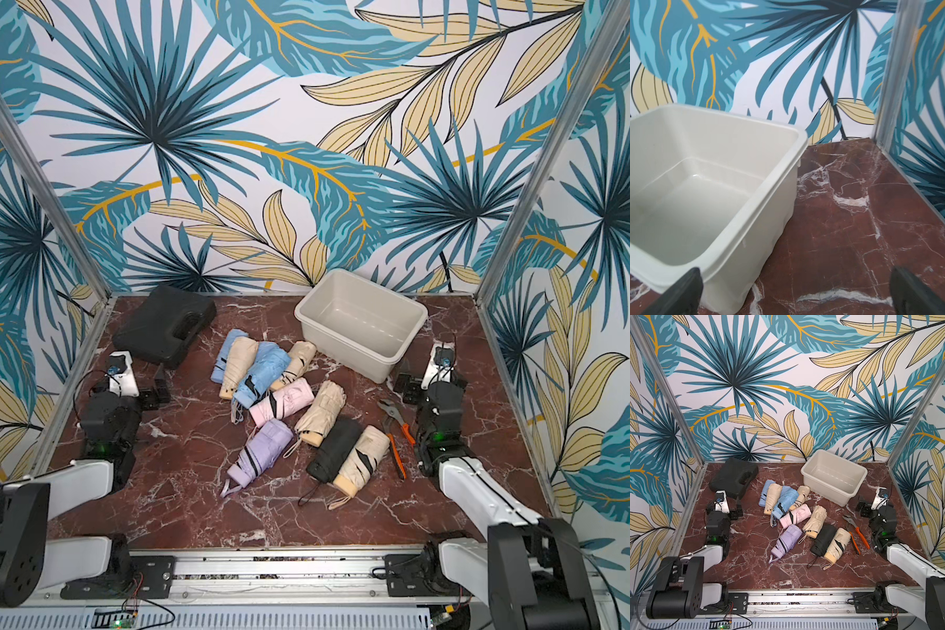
- Work out how far the gripper fingertips are from the box at [753, 244]. (Unit: m) Reply in plain English.
- The gap is 0.125 meters.
